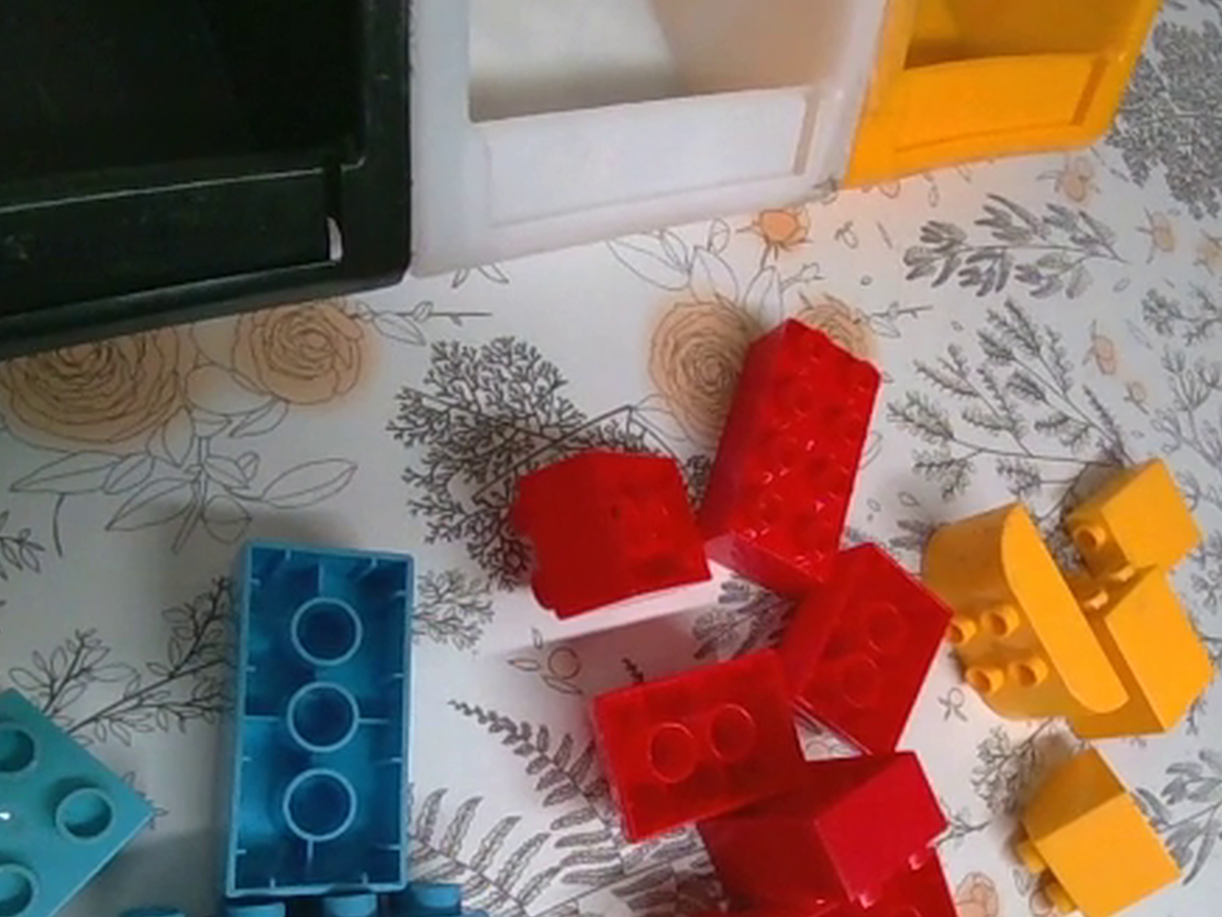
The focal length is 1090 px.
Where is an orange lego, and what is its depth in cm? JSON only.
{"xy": [1091, 845], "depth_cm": 29.5}
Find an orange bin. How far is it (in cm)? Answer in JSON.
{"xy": [1016, 26], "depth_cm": 34.8}
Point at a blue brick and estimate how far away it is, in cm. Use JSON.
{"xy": [9, 817], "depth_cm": 17.6}
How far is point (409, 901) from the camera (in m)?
0.20
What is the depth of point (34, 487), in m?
0.20
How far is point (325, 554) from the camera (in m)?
0.21
